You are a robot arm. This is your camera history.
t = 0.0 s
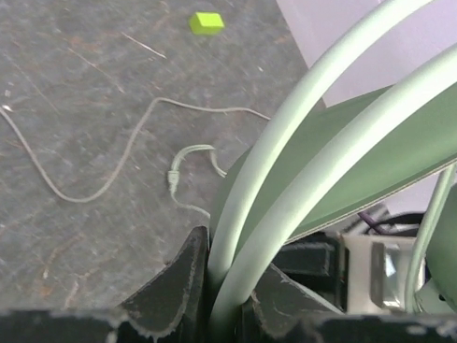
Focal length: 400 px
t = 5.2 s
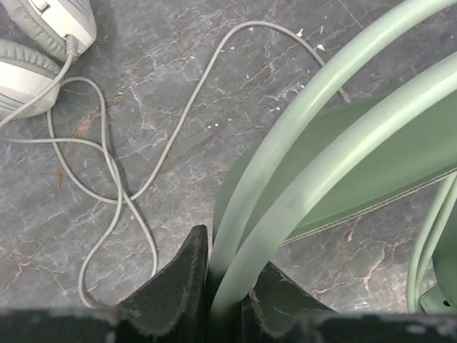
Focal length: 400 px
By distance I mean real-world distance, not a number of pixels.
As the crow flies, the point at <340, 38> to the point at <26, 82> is 11.2 in.
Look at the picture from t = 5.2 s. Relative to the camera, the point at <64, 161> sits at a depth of 15.8 in.
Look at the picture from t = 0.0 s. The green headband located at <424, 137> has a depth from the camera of 4.0 in.
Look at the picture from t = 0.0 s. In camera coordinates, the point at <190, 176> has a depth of 21.9 in.
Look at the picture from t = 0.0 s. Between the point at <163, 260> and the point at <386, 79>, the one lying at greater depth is the point at <386, 79>.
